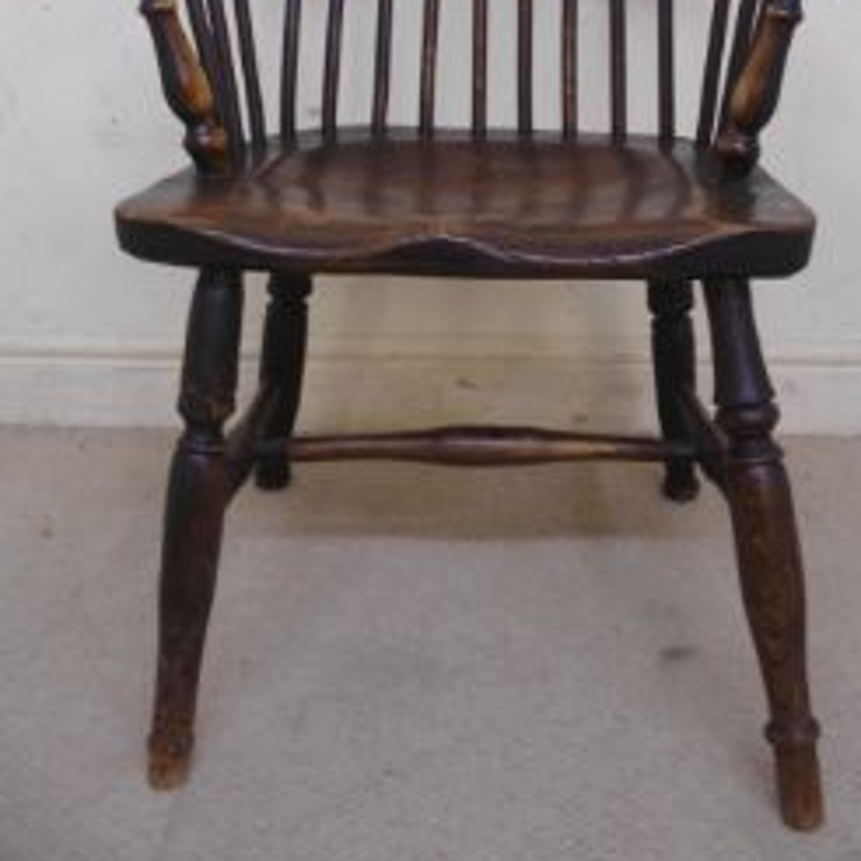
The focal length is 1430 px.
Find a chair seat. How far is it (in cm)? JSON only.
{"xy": [474, 208], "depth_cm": 93.7}
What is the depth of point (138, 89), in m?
1.480
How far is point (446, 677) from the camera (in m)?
1.109
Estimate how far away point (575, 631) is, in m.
1.168
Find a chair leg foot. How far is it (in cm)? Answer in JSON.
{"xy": [768, 547], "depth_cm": 94.8}
